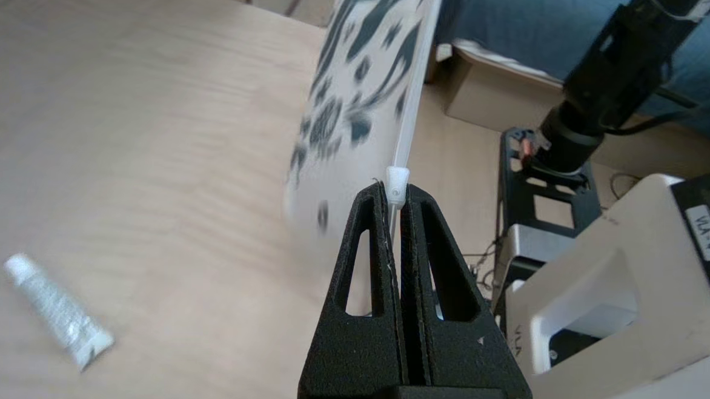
The estimated distance from the small white slider at (x=396, y=186) to point (x=150, y=11) is 37.9 cm.
The z-distance from the camera to the small white slider at (x=396, y=186) is 12.0 cm.
Of point (x=34, y=391) and point (x=653, y=144), the one in front from the camera's view is point (x=34, y=391).
The depth at point (x=37, y=332) is 20.0 cm.
When point (x=563, y=200) and point (x=72, y=103) are compared by camera distance, the farther is point (x=563, y=200).
From the lens, point (x=150, y=11) is about 38.2 cm away.
